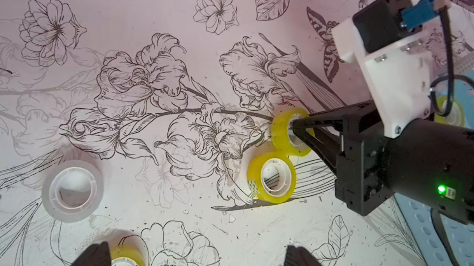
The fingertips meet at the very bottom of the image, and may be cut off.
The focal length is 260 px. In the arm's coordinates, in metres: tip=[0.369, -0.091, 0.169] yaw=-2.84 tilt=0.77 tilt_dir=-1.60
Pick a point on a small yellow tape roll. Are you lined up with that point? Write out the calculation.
Small yellow tape roll: pixel (272, 167)
Going straight down, the gripper lands at: (147, 213)
Gap right in the image ≈ 0.131 m
Gap up in the image ≈ 0.041 m
Image right, in the arm's axes = (cos(yaw), sin(yaw)) = (cos(-2.84), sin(-2.84)) = (-0.955, -0.297)
Image up, in the arm's axes = (-sin(yaw), cos(yaw)) = (0.297, -0.955)
Move = gap right × image right + gap up × image up = 0.131 × (-0.955, -0.297) + 0.041 × (0.297, -0.955) = (-0.113, -0.078) m
New position = tip + move = (0.369, -0.091) + (-0.113, -0.078) = (0.256, -0.169) m
Distance to move = √((-0.113)² + (-0.078)²) = 0.137 m
Lined up (within 0.02 m)? 0.137 ≥ 0.02, so no
